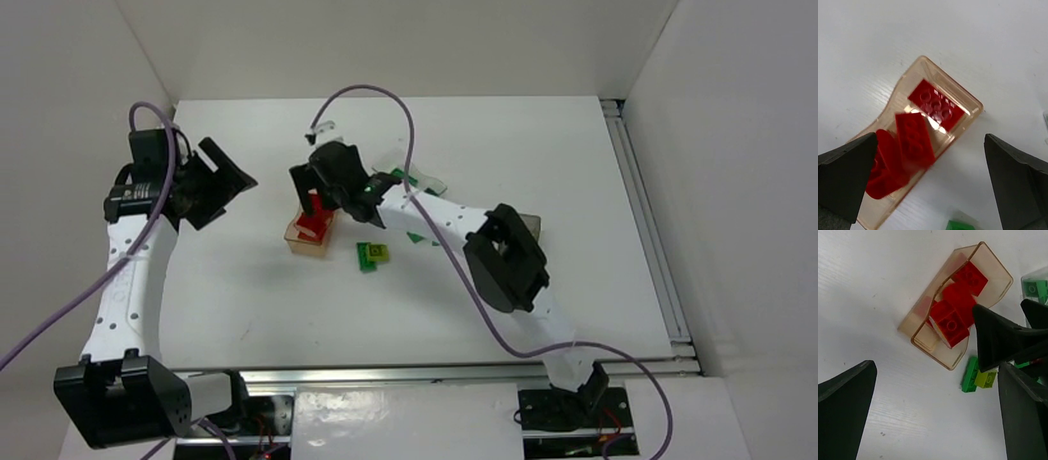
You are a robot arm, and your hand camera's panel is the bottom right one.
> How much distance separates the camera from pixel <1043, 279>?
Maybe 40.6 centimetres.
> What's the z-distance of pixel <951, 235> from the camera?
The camera is 35.8 centimetres from pixel <951, 235>.
> Is pixel <985, 258> in front of pixel <1004, 367>, as seen from the camera?
Nope.
> How far is pixel <1008, 332> from where the picture was taken?
Estimated at 24.1 centimetres.
> Any idea how far pixel <1008, 332> is from pixel <1043, 279>?
It's about 22.2 centimetres.
> Distance between pixel <985, 258> and pixel <981, 264> please
It comes to 2.2 centimetres.
